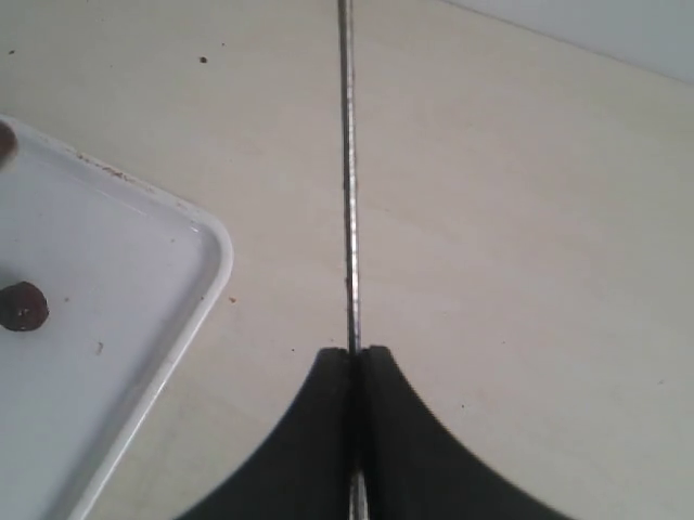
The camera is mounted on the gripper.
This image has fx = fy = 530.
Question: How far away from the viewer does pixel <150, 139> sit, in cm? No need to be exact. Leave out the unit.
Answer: 32

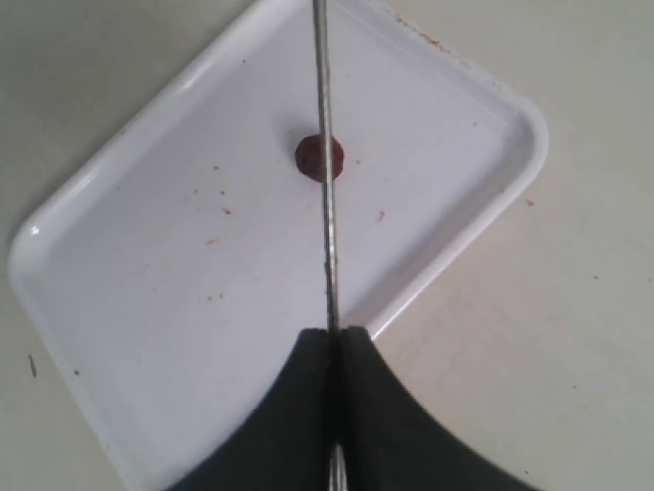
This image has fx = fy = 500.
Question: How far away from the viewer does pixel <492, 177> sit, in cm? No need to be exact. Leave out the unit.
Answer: 24

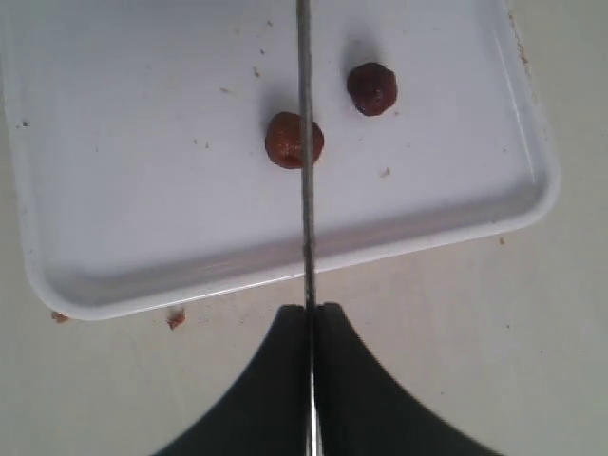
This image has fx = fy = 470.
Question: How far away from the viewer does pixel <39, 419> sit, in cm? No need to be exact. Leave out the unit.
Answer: 21

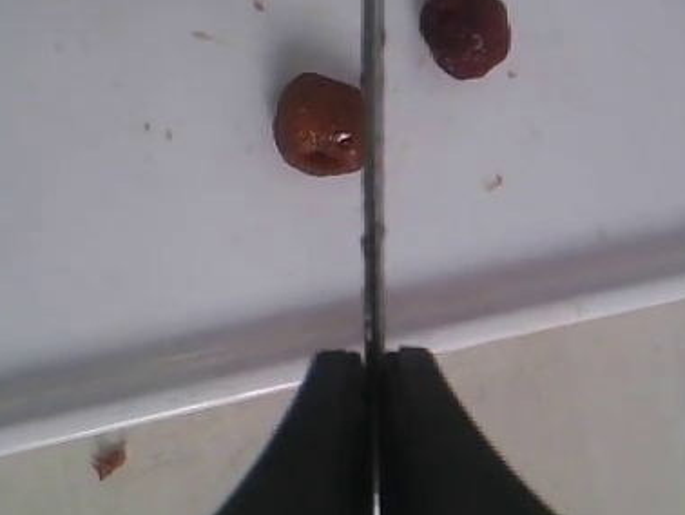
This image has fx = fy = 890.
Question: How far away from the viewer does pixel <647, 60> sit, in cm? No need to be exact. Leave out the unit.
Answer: 26

